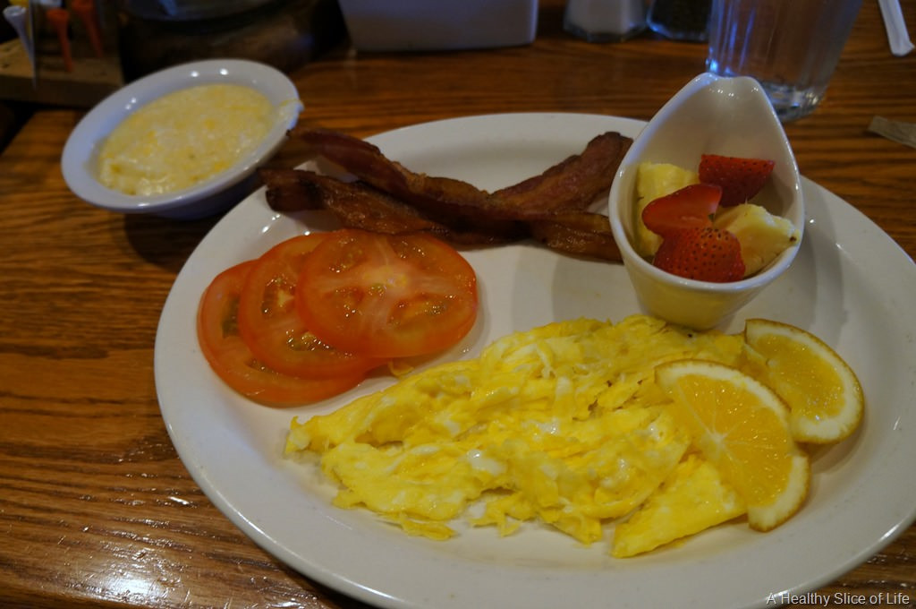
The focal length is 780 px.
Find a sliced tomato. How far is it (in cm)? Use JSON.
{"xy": [387, 294], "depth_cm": 34.6}
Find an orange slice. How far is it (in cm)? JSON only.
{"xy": [741, 434], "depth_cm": 28.2}
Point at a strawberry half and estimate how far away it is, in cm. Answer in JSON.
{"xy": [701, 255], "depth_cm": 29.6}
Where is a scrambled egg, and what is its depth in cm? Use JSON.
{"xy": [535, 441], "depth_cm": 30.3}
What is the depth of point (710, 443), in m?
0.28
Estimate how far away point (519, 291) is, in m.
0.37
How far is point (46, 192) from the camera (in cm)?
46.9
